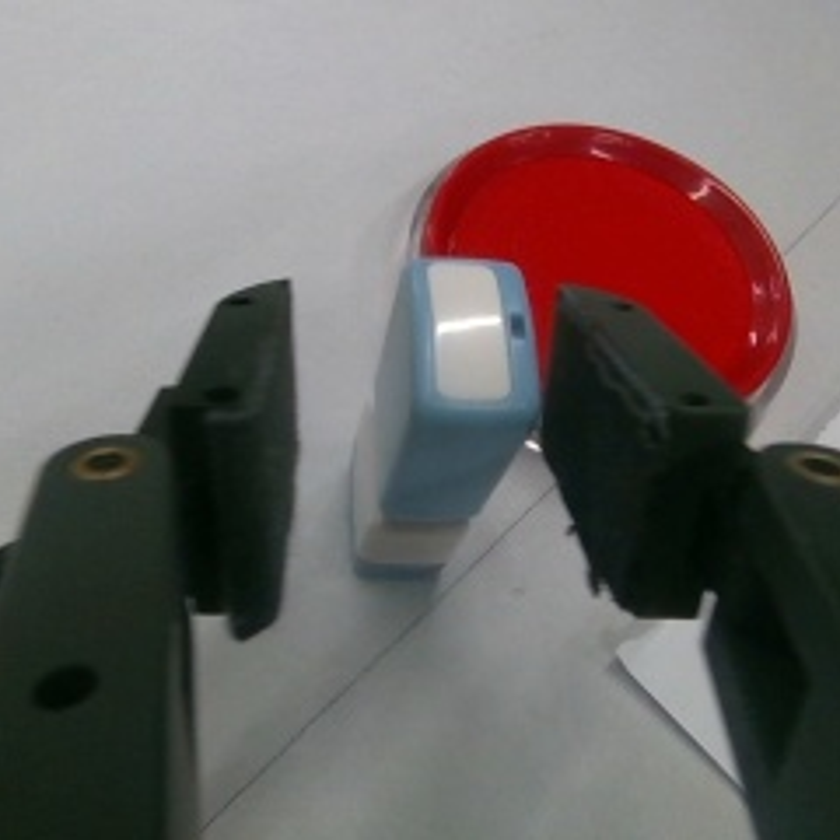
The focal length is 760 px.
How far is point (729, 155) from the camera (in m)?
0.192
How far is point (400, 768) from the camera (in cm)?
11.6
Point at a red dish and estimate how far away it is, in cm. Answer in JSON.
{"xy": [568, 201], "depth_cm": 15.9}
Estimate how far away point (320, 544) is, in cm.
13.2
